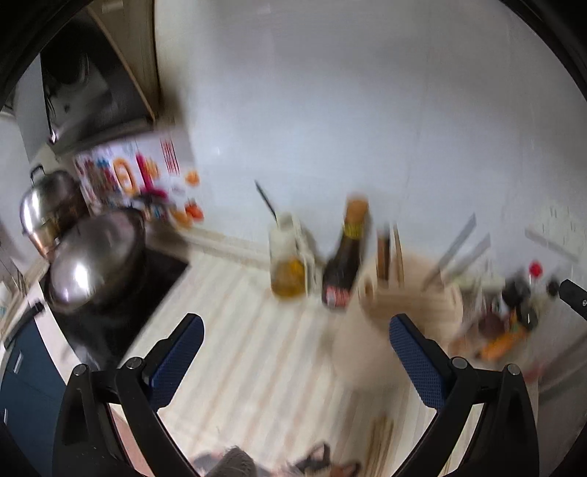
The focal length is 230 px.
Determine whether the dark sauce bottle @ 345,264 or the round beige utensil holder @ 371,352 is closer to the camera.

The round beige utensil holder

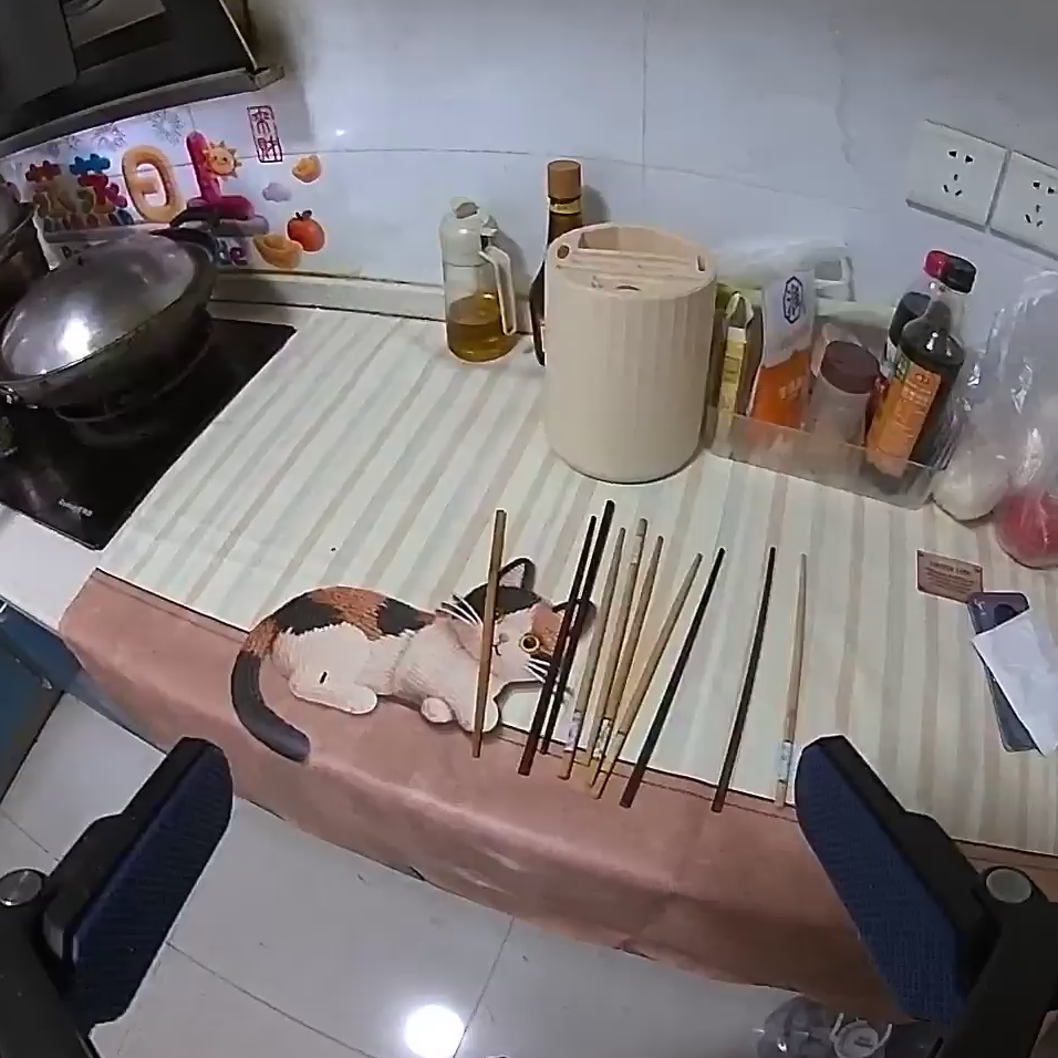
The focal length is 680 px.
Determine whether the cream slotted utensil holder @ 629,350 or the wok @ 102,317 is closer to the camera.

The cream slotted utensil holder

